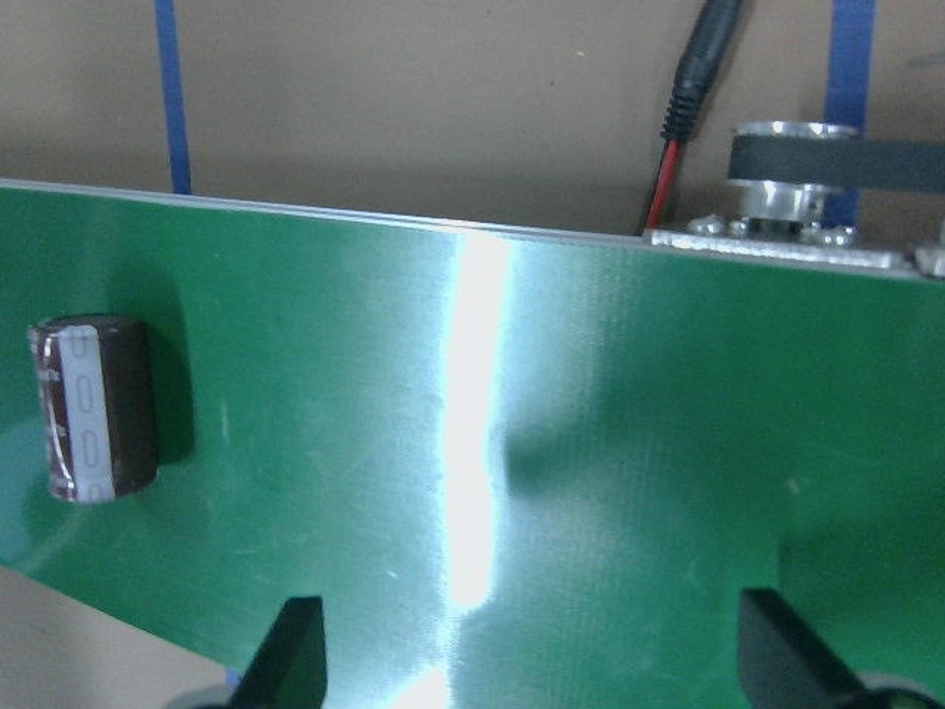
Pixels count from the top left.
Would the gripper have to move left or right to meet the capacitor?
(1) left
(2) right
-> 1
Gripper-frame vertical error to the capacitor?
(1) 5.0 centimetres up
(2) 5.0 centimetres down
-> 1
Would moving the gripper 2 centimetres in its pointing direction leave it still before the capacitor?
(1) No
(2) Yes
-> 2
